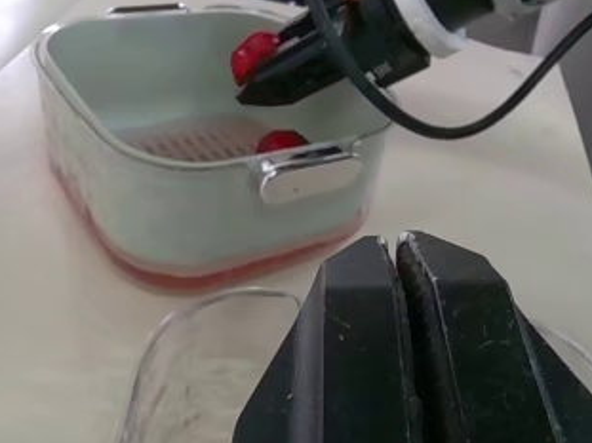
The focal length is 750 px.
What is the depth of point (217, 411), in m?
0.285
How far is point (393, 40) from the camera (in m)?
0.334
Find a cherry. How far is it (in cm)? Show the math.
Location: (257, 46)
Endpoints: (233, 72), (273, 34)
Span in pixels = sqrt((273 - 233)^2 + (72 - 34)^2) = 55 px
Actual span: about 2.7 cm
Distance from the camera = focal length * actual span / span in pixels = 750 * 2.7 / 55 = 36.8 cm
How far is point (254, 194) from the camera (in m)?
0.313
